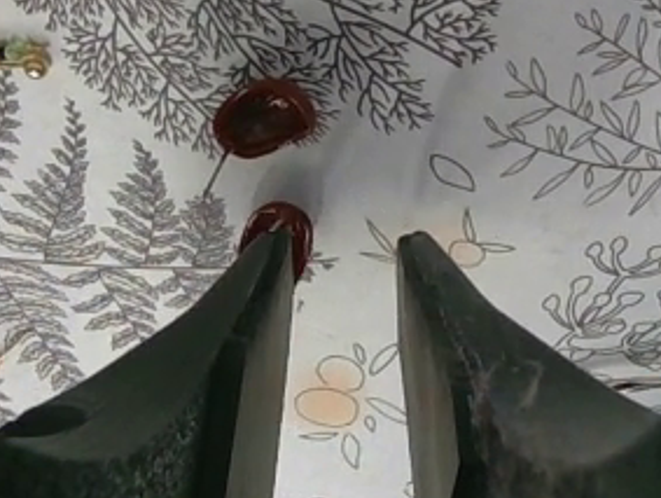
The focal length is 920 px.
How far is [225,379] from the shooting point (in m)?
0.090

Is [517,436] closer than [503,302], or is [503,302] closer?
[517,436]

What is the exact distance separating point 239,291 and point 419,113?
0.047 metres

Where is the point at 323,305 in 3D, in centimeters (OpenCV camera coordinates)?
(-0.1, 1.0, 17.2)

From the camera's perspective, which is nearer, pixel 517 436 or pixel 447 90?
pixel 517 436

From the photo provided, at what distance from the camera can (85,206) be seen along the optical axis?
6.48 inches

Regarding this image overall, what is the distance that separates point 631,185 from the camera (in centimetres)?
14.9

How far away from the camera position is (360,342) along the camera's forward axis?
0.177 metres

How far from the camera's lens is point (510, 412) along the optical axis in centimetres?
7.9

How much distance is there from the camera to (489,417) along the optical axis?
0.256 ft

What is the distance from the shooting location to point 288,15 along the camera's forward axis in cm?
13.8

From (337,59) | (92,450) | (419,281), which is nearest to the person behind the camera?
(92,450)

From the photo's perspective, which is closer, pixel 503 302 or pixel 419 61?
pixel 419 61

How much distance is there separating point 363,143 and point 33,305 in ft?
0.247

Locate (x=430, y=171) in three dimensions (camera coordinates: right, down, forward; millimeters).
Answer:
(17, -13, 152)

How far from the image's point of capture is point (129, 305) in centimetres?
17.8

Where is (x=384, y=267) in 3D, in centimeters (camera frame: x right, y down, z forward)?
(1.0, 0.3, 16.5)

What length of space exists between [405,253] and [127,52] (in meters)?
0.055

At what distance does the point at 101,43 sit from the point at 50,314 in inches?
2.43

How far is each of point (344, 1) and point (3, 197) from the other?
0.241 feet

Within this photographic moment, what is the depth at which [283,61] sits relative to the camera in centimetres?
14.3

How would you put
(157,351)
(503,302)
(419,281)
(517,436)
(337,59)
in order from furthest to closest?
1. (503,302)
2. (337,59)
3. (419,281)
4. (157,351)
5. (517,436)

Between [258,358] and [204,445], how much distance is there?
3.5cm
